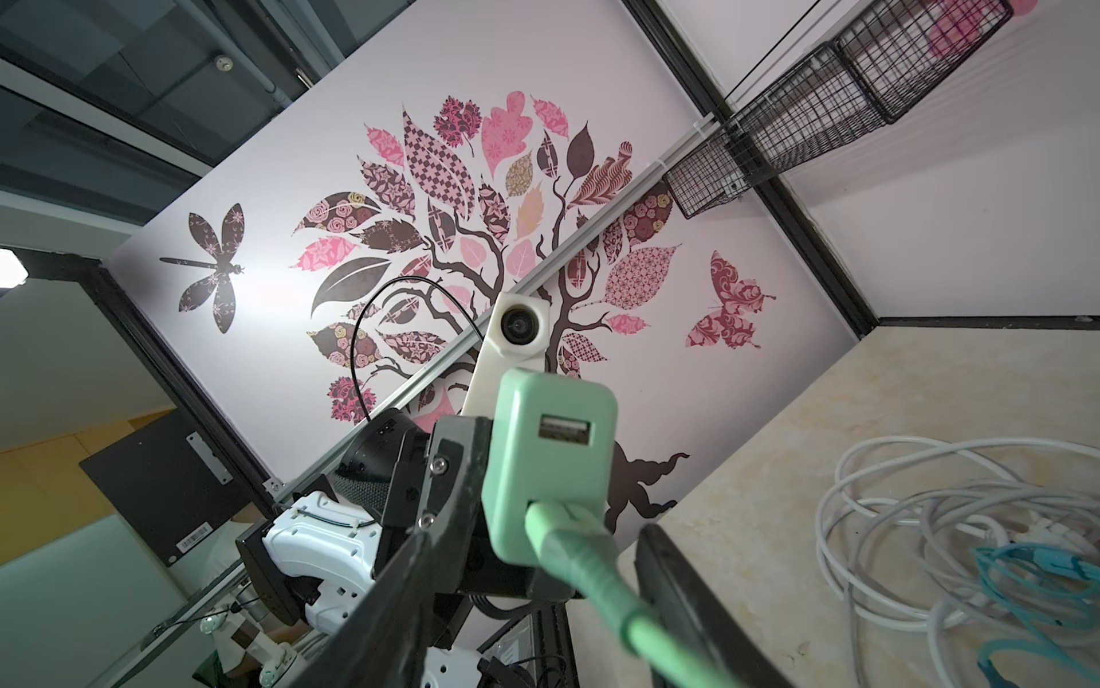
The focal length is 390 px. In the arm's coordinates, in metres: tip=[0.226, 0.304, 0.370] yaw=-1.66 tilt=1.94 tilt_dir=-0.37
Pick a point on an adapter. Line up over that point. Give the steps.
Adapter: at (550, 453)
Spot straight below the gripper: (530, 546)
Error right in the picture ≈ 0.018 m
Error up in the picture ≈ -0.008 m, ignoring height (the point only appears above the landing spot because of the viewpoint)
Picture right, in the arm's axes = (cos(yaw), sin(yaw)) = (cos(-1.66), sin(-1.66)) = (-0.089, -0.996)
Picture up, in the arm's axes = (-sin(yaw), cos(yaw)) = (0.996, -0.089)
Move = error right × picture right + error up × picture up = 0.018 × (-0.089, -0.996) + (-0.008) × (0.996, -0.089) = (-0.010, -0.017) m
Target = tip + move = (0.226, 0.304) + (-0.010, -0.017) = (0.216, 0.287) m
Distance to move = √((-0.010)² + (-0.017)²) = 0.01972 m
Lined up before the move (within 0.02 m)? 0.01972 < 0.02, so yes
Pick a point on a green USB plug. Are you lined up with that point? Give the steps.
Green USB plug: at (566, 536)
Spot straight below the gripper: (530, 546)
Error right in the picture ≈ 0.014 m
Error up in the picture ≈ -0.027 m, ignoring height (the point only appears above the landing spot because of the viewpoint)
Picture right, in the arm's axes = (cos(yaw), sin(yaw)) = (cos(-1.66), sin(-1.66)) = (-0.089, -0.996)
Picture up, in the arm's axes = (-sin(yaw), cos(yaw)) = (0.996, -0.089)
Move = error right × picture right + error up × picture up = 0.014 × (-0.089, -0.996) + (-0.027) × (0.996, -0.089) = (-0.028, -0.012) m
Target = tip + move = (0.226, 0.304) + (-0.028, -0.012) = (0.198, 0.292) m
Distance to move = √((-0.028)² + (-0.012)²) = 0.030 m
Lined up (within 0.02 m)? 0.030 ≥ 0.02, so no
